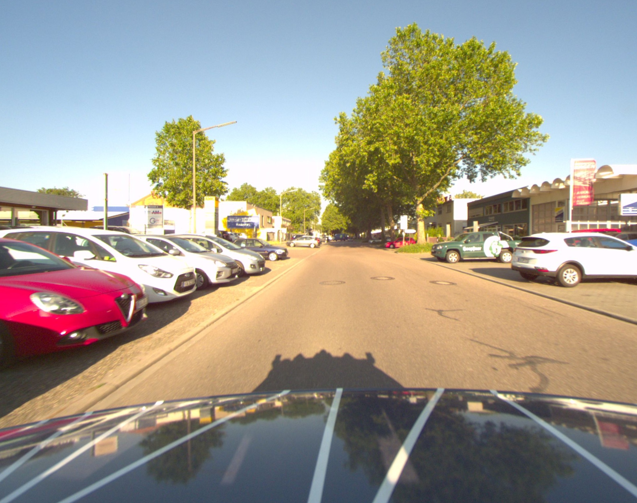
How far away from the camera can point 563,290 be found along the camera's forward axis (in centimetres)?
843

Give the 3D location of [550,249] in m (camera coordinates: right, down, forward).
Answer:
(7.09, -0.06, 8.64)

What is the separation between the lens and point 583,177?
58.1ft

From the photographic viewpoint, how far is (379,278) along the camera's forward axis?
11.7 meters

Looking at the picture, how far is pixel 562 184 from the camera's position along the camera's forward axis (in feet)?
76.6

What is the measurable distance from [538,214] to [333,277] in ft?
94.1

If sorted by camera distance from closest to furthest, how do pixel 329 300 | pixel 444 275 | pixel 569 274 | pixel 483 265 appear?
pixel 329 300, pixel 569 274, pixel 444 275, pixel 483 265

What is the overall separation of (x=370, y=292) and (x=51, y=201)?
20088mm

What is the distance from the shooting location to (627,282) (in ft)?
27.2

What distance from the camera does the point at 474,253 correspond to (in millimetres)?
16439

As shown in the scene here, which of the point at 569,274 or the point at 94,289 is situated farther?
the point at 569,274

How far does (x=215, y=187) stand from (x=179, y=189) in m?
3.83

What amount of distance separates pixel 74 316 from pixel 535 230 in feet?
119

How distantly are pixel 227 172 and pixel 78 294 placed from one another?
3441 cm

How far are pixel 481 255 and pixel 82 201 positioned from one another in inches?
995

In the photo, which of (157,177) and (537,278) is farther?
(157,177)

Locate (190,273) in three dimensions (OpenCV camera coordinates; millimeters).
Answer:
(-2961, 506, 7271)

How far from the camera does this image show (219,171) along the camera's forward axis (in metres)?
35.8

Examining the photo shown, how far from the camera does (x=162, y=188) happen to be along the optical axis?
1302 inches

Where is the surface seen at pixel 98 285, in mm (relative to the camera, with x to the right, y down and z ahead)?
(-3305, 507, 4828)

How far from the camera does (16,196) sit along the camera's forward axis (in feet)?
54.8

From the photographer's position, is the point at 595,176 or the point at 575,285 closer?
the point at 575,285

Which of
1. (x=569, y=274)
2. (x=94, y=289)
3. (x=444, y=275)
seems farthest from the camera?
(x=444, y=275)
